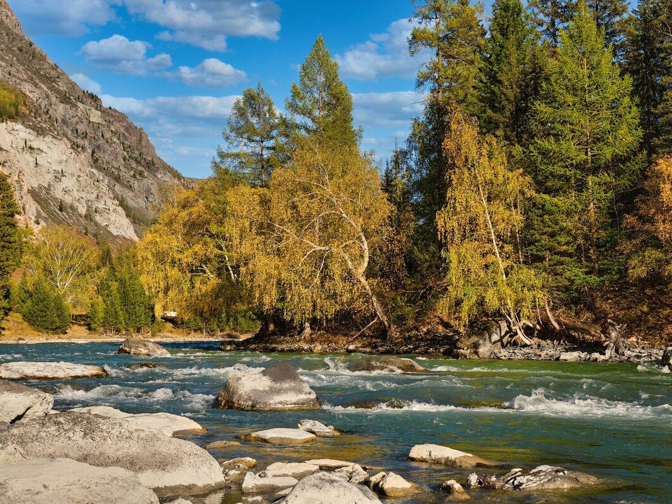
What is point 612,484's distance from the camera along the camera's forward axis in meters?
7.21

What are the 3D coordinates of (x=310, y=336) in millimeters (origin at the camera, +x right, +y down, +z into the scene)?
(-1523, 5087, 33568)

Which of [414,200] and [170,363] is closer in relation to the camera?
[170,363]

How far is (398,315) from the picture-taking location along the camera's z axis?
3221 cm

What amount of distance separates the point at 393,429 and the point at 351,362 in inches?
426

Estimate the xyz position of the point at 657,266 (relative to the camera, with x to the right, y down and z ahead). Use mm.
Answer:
(15338, 704, 27020)

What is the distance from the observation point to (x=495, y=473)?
25.2ft

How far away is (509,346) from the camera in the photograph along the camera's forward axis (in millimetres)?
27020

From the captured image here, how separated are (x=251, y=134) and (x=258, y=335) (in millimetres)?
19314

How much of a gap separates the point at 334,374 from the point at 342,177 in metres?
16.6

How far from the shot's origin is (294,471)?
7439 mm

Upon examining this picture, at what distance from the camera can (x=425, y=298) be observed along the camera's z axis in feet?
111

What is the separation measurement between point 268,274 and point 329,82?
994 inches

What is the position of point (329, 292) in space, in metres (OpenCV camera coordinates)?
(-0.39, 2.20, 30.81)

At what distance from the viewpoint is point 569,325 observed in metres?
27.5

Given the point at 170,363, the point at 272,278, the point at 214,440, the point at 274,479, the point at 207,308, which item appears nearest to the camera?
the point at 274,479

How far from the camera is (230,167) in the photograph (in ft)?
163

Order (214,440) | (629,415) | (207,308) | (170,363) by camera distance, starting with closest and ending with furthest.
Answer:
(214,440) < (629,415) < (170,363) < (207,308)

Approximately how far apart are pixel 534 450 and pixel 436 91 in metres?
34.2

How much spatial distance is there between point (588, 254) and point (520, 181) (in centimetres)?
574

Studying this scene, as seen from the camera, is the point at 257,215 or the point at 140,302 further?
the point at 140,302

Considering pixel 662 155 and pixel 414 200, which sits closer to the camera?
pixel 662 155

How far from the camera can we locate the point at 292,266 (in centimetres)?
3036
